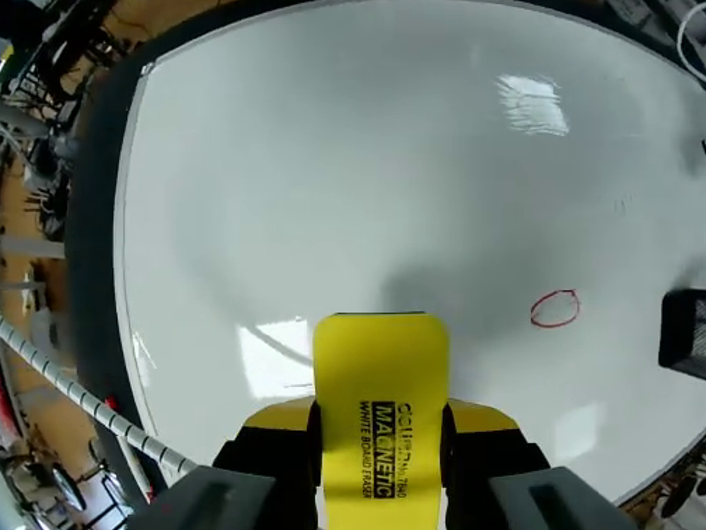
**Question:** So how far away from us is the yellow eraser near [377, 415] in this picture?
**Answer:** 3.6 in.

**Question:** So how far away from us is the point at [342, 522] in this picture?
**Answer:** 3.3 in.

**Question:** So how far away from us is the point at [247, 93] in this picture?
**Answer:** 8.1 in.

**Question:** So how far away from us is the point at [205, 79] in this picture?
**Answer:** 8.3 in.

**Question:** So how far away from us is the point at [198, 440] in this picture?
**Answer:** 7.6 in.

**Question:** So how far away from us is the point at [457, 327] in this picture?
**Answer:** 7.1 in.

